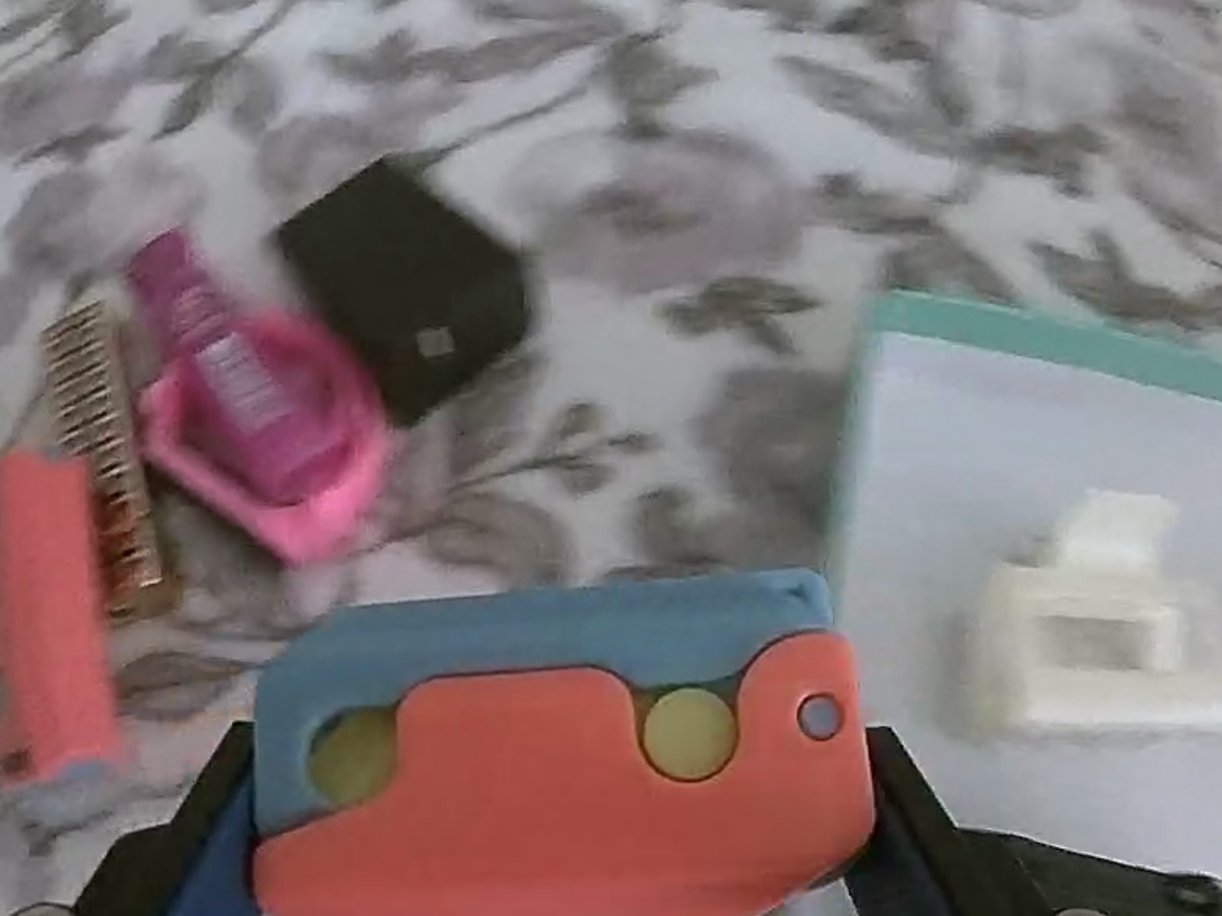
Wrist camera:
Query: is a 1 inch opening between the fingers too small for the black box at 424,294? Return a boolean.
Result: true
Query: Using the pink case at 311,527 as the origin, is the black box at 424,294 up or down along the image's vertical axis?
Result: up
